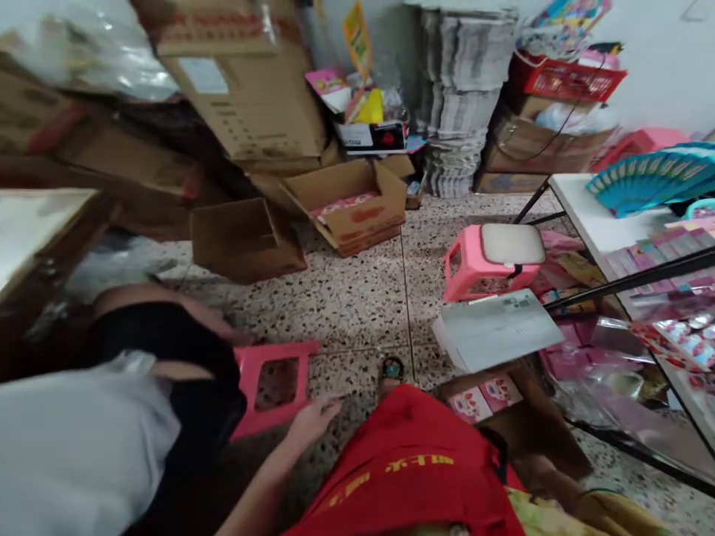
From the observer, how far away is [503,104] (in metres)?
0.923

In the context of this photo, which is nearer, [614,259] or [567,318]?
[614,259]

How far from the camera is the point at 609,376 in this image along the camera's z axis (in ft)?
2.462

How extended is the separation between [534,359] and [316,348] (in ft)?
3.350

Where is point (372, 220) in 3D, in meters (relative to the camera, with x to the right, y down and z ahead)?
(0.076, -0.295, 1.129)

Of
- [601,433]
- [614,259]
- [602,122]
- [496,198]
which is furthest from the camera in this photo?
[496,198]

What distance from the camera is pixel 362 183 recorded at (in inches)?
48.33

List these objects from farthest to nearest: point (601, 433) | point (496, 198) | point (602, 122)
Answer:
point (496, 198), point (602, 122), point (601, 433)

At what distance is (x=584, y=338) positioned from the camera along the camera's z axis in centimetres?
77.1

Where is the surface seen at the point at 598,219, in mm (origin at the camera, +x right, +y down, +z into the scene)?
(760, -212, 552)

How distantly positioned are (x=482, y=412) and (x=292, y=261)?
50.33 inches

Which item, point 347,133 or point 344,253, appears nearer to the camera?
point 347,133

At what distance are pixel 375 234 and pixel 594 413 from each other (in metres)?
1.453

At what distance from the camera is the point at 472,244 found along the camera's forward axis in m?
0.816

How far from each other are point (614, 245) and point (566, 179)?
0.372m

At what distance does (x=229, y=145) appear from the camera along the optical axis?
1.057m

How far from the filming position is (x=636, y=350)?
66.7 centimetres

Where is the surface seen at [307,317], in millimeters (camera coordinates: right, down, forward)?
(-222, 320, 1281)

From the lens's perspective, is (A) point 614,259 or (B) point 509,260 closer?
(A) point 614,259

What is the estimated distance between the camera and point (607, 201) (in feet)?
1.808

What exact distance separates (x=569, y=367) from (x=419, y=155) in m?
1.701

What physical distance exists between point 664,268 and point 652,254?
52mm

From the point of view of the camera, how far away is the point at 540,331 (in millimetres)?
570
